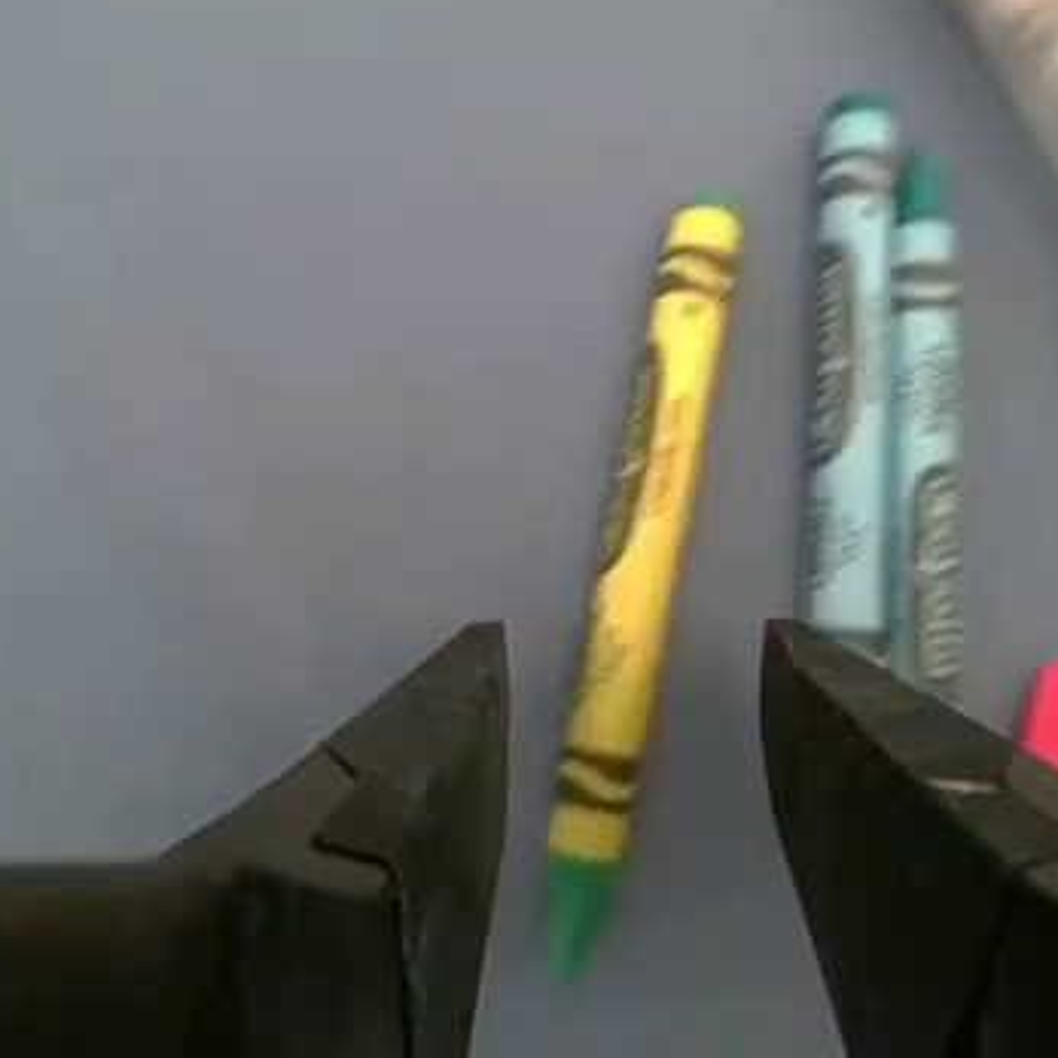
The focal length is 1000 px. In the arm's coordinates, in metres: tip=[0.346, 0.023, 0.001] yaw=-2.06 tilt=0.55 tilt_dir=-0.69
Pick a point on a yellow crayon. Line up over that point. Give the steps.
Yellow crayon: pixel (647, 480)
Where the gripper would land: (637, 673)
Offset right in the image ≈ 0.002 m
Offset up in the image ≈ 0.022 m
Image right, in the arm's axes = (cos(yaw), sin(yaw)) = (cos(-2.06), sin(-2.06)) = (-0.470, -0.883)
Image up, in the arm's axes = (-sin(yaw), cos(yaw)) = (0.883, -0.470)
Move = offset right × image right + offset up × image up = 0.002 × (-0.470, -0.883) + 0.022 × (0.883, -0.470) = (0.018, -0.012) m
Target = tip + move = (0.346, 0.023) + (0.018, -0.012) = (0.364, 0.011) m
Length of the move = √(0.018² + (-0.012)²) = 0.022 m
Lined up before moving (within 0.02 m)? 0.022 ≥ 0.02, so no
